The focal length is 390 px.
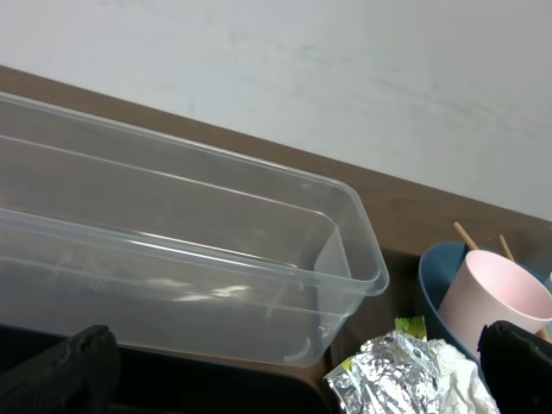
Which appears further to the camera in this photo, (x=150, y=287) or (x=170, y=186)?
(x=170, y=186)

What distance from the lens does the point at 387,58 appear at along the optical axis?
0.55m

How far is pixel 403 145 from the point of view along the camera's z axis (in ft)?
2.04

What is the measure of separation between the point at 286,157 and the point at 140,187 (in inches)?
11.52

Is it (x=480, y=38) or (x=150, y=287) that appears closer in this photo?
(x=150, y=287)

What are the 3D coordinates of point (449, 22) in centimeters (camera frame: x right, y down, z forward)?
(24.1, -25.7, 52.2)

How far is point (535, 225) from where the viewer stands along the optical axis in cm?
66.4

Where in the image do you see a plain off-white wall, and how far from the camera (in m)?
[389,64], 0.553 m

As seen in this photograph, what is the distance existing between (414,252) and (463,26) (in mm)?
327

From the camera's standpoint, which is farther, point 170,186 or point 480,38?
point 480,38

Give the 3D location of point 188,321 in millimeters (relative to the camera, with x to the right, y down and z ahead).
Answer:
(-56, 74, 251)

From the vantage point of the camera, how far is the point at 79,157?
0.32 m

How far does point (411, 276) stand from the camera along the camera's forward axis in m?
0.42

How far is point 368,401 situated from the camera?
249mm

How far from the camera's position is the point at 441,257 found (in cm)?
40.6

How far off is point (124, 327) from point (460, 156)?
582mm

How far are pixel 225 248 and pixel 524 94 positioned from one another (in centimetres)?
52.6

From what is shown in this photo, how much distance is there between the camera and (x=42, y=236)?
20.1 centimetres
